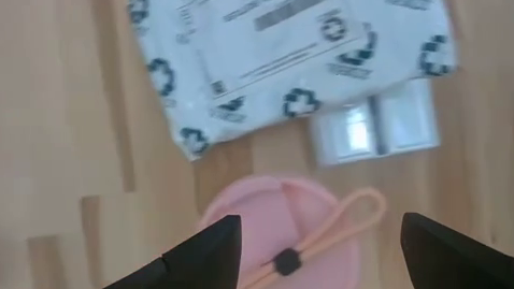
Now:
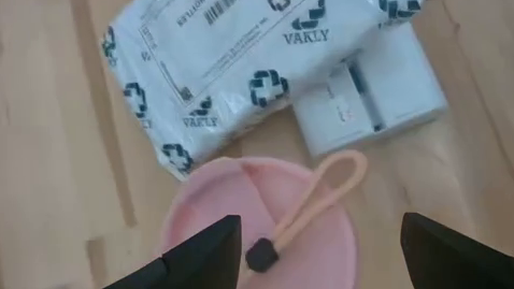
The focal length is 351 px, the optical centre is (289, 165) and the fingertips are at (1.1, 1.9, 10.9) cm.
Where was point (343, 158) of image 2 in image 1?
[367, 194]
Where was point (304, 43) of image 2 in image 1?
[346, 76]
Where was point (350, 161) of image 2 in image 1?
[372, 199]
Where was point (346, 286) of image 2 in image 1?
out of view
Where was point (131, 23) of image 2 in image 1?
out of view
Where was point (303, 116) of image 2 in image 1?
[319, 128]
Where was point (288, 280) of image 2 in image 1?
[304, 283]
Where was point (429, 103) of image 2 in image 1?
[427, 141]
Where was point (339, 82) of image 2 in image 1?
[357, 105]
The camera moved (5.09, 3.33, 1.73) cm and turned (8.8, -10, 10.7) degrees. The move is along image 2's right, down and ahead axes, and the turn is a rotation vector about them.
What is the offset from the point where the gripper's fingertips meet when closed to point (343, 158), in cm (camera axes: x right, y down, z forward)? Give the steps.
Match in image 1: (367, 194)
Lens distortion: small
Corrected for the turn = (367, 194) rotated by (-8.8, 10, -10.7) degrees = (447, 230)
Disparity in x = 447 - 343 = 104 px
Pixels from centre = 447 - 289 = 158 px
Depth = (focal length * move right - pixels from centre * move ahead) / disparity = (351 * 5.09 - 158 * 1.73) / 104 = (1786.59 - 273.34) / 104 = 1513.25 / 104 = 14.6 cm
Right of the camera = (x - centre x) * depth / focal length = (343 - 289) * 14.6 / 351 = 2.2 cm
Down from the camera = (y - centre y) * depth / focal length = (158 - 165) * 14.6 / 351 = -0.3 cm
Offset = (right, down, depth) - fingertips = (2.2, -0.3, 14.6) - (1.1, 1.9, 10.9) = (1.1, -2.2, 3.7) cm
Between the fingers? no
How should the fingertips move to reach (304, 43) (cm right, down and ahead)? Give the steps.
Match in image 1: (346, 76)
Lens distortion: small
Corrected for the turn = (346, 76) rotated by (-8.8, 10, -10.7) degrees = (395, 114)
Disparity in x = 395 - 304 = 91 px
Pixels from centre = 395 - 289 = 106 px
Depth = (focal length * move right - pixels from centre * move ahead) / disparity = (351 * 5.09 - 106 * 1.73) / 91 = (1786.59 - 183.38) / 91 = 1603.21 / 91 = 17.6 cm
Right of the camera = (x - centre x) * depth / focal length = (304 - 289) * 17.6 / 351 = 0.8 cm
Down from the camera = (y - centre y) * depth / focal length = (43 - 165) * 17.6 / 351 = -6.1 cm
Offset = (right, down, depth) - fingertips = (0.8, -6.1, 17.6) - (1.1, 1.9, 10.9) = (-0.3, -8.0, 6.7) cm
Between the fingers? no
